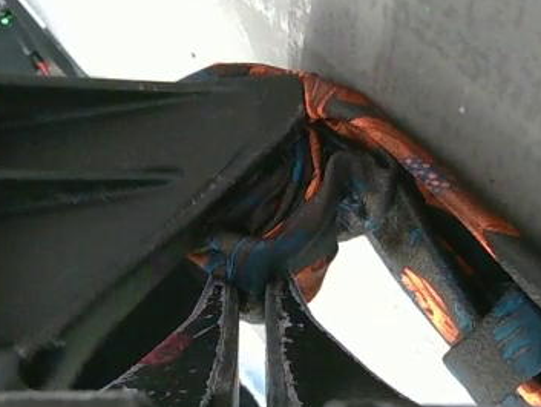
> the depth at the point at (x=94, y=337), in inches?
4.8 inches
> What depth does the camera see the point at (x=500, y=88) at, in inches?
3.8 inches
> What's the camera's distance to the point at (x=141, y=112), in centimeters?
13.7 centimeters
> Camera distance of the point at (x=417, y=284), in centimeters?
14.0 centimeters
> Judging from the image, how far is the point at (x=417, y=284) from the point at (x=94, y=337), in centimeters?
7.3 centimeters
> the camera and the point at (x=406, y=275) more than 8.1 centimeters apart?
yes
